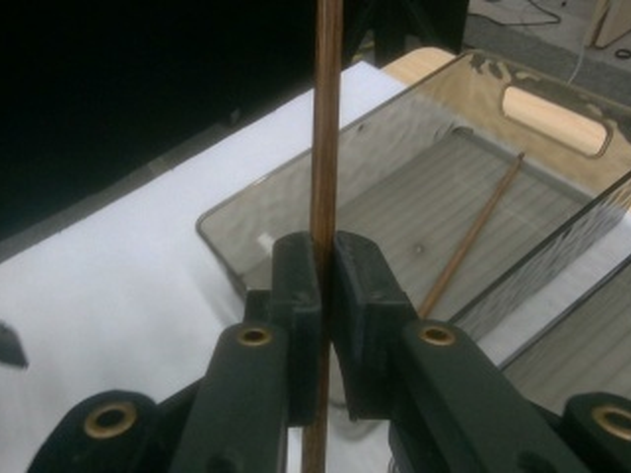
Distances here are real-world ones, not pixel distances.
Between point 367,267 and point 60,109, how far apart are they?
3.811 ft

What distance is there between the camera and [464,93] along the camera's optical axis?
0.371 m

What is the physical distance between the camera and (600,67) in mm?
1420

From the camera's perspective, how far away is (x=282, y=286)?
0.078 metres

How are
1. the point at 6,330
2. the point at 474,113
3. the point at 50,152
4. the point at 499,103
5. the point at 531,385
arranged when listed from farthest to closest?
the point at 50,152 > the point at 474,113 > the point at 499,103 > the point at 531,385 > the point at 6,330

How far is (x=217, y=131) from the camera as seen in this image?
1.379 m

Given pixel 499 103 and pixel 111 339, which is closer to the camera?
pixel 111 339

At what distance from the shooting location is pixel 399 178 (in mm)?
373

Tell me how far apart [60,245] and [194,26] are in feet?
2.945

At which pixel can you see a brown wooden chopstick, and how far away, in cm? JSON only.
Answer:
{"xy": [326, 127], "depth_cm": 8.5}

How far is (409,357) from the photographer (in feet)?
0.218

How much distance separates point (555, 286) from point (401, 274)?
0.100 metres

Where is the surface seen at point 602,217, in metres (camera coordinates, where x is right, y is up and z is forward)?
(0.175, 0.011, 0.274)

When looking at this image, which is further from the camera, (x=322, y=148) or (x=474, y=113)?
(x=474, y=113)

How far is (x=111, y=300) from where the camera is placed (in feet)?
1.113

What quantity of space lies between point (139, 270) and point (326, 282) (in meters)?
0.303

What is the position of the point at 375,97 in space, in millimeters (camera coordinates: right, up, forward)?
(61, 142, 444)

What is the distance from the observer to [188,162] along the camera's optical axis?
1.401 ft
